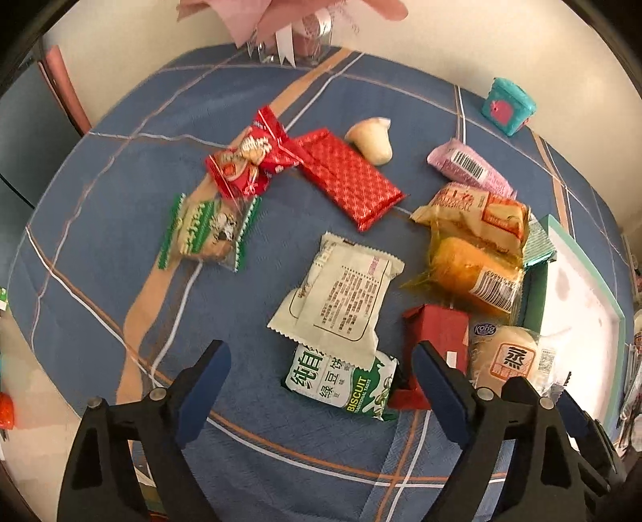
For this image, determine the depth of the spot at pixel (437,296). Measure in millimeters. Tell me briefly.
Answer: I'd say 177 mm.
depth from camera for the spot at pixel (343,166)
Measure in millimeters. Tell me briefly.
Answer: The depth is 206 mm.
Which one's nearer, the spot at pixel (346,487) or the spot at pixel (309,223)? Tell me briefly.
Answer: The spot at pixel (346,487) is in front.
